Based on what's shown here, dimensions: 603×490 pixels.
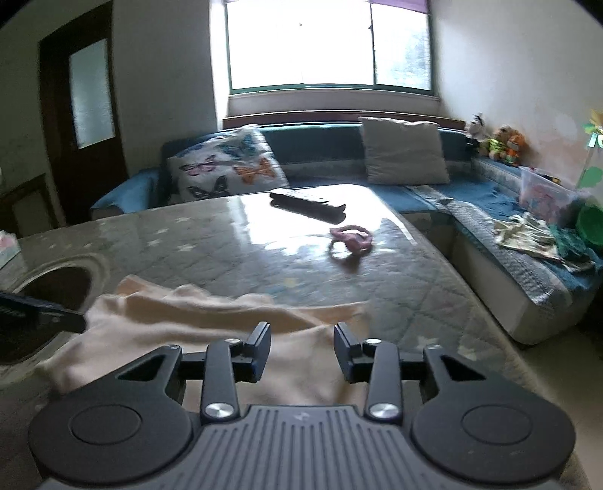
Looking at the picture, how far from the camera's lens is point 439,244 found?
1.377m

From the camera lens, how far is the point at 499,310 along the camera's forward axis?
98.9 centimetres

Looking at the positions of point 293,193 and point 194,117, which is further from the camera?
point 194,117

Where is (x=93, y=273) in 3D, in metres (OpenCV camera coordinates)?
(-0.320, 0.018, 0.344)

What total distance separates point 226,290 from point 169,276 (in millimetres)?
91

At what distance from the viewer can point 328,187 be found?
58.2 centimetres

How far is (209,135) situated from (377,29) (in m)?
1.962

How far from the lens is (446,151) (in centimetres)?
172.7

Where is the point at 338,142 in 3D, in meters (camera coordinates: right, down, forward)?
(0.240, -0.786, 1.720)

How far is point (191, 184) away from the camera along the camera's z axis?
140.5cm

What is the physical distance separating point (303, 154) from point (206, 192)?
2.287ft

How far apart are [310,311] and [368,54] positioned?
2812 mm

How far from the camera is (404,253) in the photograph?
34.4 centimetres

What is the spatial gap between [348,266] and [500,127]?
6.939 ft

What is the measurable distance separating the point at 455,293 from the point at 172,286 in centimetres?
32.4

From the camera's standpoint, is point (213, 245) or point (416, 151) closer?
point (213, 245)

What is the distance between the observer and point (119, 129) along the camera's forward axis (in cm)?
160.6

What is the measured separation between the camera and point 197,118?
65.89 inches

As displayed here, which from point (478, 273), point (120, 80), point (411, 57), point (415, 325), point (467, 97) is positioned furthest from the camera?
point (411, 57)

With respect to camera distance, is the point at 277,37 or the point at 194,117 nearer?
the point at 194,117

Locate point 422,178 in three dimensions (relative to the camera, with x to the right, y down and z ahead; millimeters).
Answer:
(790, -547, 1656)

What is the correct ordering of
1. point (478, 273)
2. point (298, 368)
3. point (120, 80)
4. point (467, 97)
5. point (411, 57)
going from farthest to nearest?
point (411, 57) → point (467, 97) → point (120, 80) → point (478, 273) → point (298, 368)

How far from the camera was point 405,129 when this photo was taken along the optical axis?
161.3 cm
